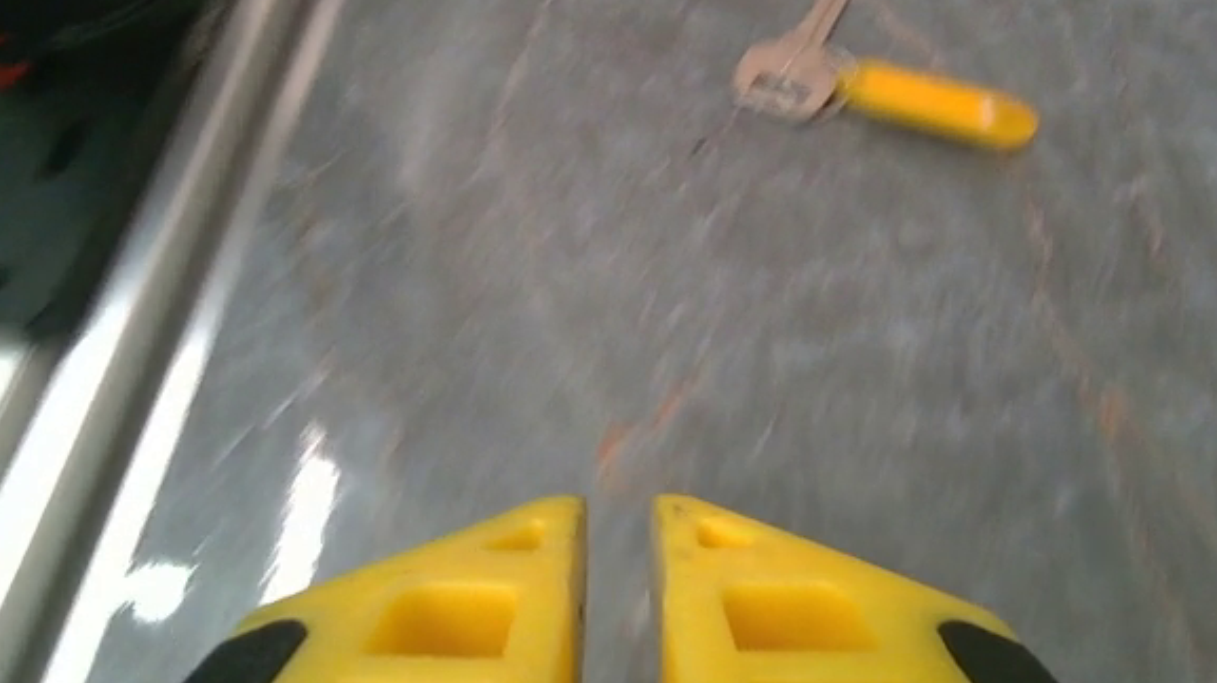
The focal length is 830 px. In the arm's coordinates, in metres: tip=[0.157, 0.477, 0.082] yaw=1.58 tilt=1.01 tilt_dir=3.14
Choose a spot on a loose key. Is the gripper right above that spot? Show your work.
Loose key: pixel (886, 89)
Spot straight below the gripper: (614, 609)
Error right in the picture ≈ 0.065 m
Error up in the picture ≈ 0.115 m
Picture right, in the arm's axes = (cos(yaw), sin(yaw)) = (cos(1.58), sin(1.58)) = (-0.009, 1.000)
Picture up, in the arm's axes = (-sin(yaw), cos(yaw)) = (-1.000, -0.009)
Move = error right × picture right + error up × picture up = 0.065 × (-0.009, 1.000) + 0.115 × (-1.000, -0.009) = (-0.116, 0.064) m
New position = tip + move = (0.157, 0.477) + (-0.116, 0.064) = (0.041, 0.541) m
Length of the move = √((-0.116)² + 0.064²) = 0.132 m
Lined up (within 0.02 m)? 0.132 ≥ 0.02, so no
